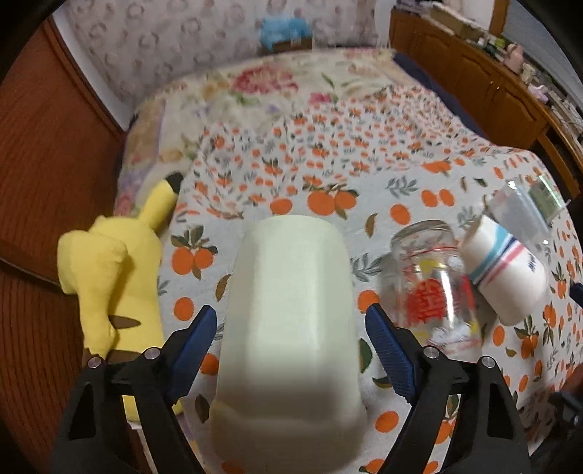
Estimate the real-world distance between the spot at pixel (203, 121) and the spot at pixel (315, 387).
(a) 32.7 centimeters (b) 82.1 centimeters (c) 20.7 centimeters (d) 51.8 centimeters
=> (b)
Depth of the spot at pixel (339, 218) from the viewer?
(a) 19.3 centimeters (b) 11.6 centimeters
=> (a)
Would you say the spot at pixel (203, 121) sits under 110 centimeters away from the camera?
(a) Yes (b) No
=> (a)
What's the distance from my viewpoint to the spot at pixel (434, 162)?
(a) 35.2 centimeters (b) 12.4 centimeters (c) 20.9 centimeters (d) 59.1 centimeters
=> (c)
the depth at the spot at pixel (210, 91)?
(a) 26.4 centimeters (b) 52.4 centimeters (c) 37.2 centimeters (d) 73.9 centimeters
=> (d)
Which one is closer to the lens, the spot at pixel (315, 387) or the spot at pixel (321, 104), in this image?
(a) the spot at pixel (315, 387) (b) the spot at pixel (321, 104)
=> (a)
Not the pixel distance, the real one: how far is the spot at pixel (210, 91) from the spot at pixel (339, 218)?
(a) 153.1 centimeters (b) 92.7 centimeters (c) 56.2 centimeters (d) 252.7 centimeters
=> (b)
